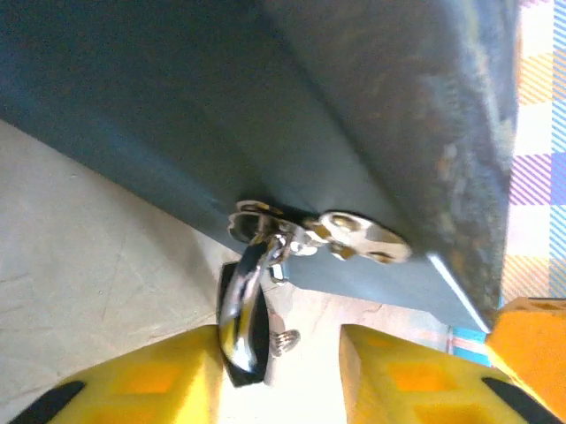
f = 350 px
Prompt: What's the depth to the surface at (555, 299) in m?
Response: About 0.159 m.

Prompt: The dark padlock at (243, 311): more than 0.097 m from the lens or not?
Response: No.

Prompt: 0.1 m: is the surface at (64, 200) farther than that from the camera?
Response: No.

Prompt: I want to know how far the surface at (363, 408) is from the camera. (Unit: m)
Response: About 0.071 m.

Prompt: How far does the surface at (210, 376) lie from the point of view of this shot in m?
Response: About 0.077 m.

